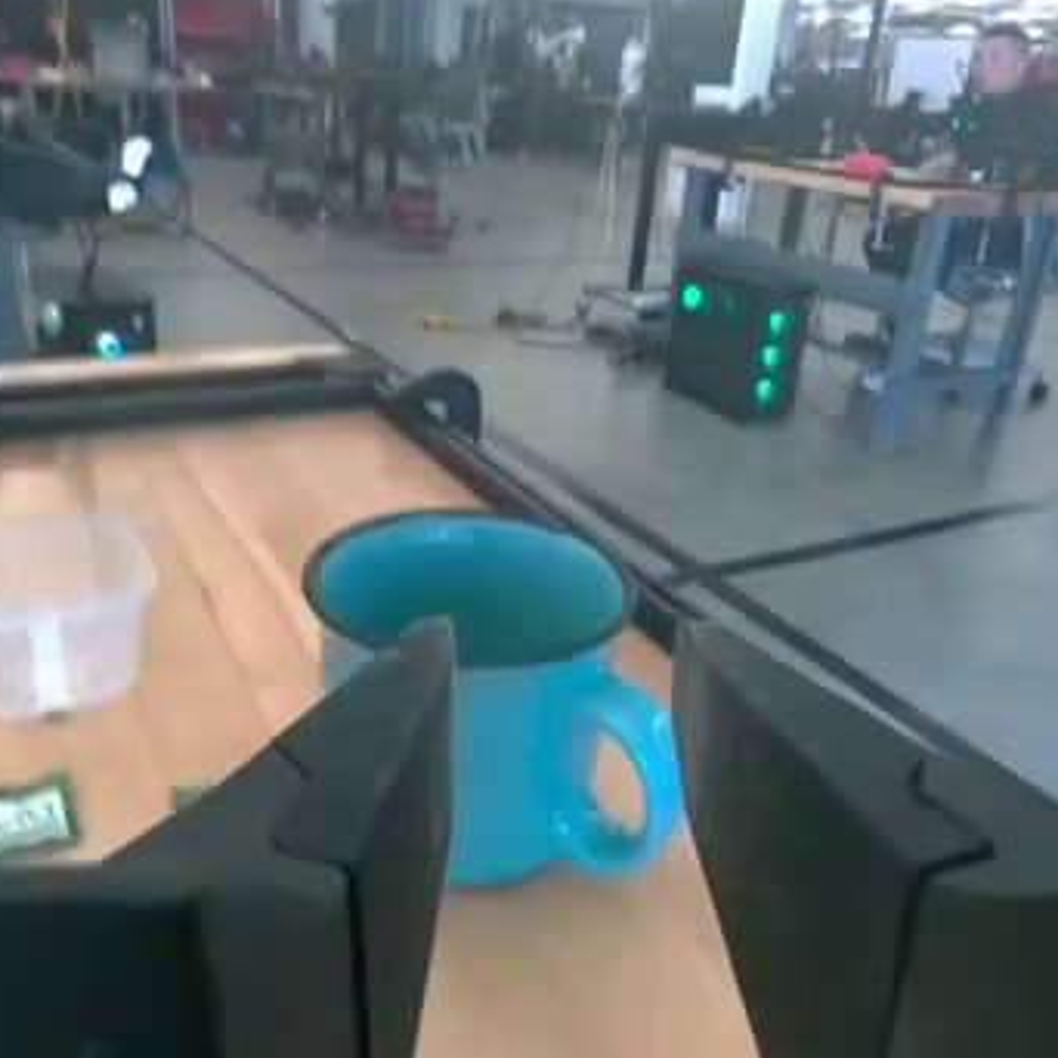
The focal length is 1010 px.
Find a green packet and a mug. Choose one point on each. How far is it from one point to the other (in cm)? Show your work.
Green packet: pixel (10, 821), depth ~ 35.3 cm
Mug: pixel (530, 592), depth ~ 38.2 cm
Offset across the image ~ 20.1 cm
Depth offset = 38.2 - 35.3 = 2.9 cm
Straight-line distance = sqrt(offset across the image**2 + depth offset**2) = sqrt(20.1**2 + 2.9**2) = 20.3 cm
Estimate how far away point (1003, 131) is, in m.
3.559
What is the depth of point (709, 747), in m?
0.093
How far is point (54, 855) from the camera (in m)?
0.340
